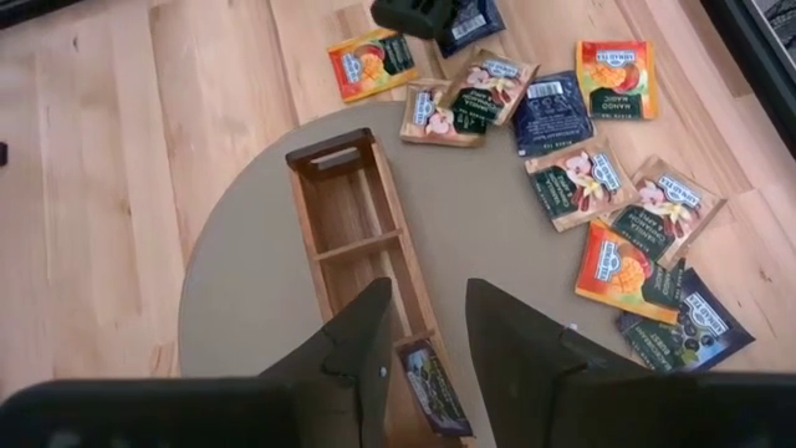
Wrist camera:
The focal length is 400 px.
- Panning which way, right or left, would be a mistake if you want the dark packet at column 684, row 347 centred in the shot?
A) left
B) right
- A
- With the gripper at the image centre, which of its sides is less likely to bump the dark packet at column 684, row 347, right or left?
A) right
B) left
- B
